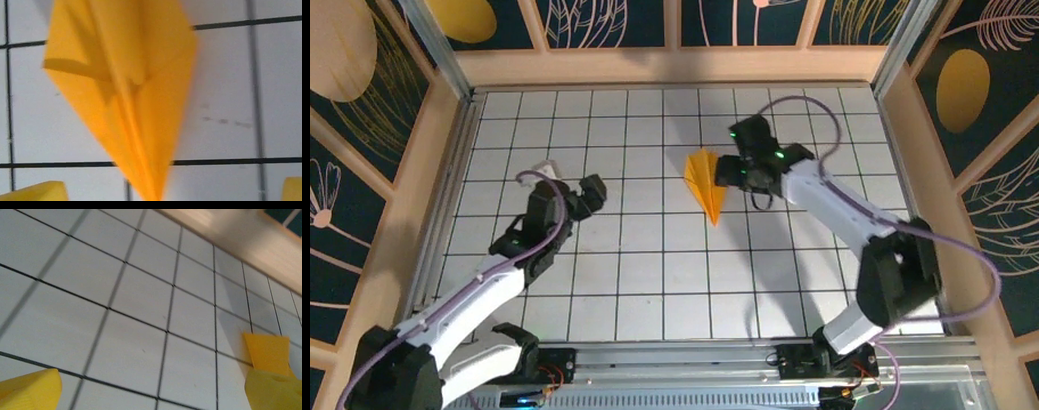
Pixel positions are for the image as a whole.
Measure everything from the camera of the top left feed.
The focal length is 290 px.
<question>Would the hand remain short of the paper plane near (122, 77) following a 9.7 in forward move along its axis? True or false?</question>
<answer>false</answer>
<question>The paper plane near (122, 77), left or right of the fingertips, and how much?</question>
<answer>left: 1.3 in</answer>
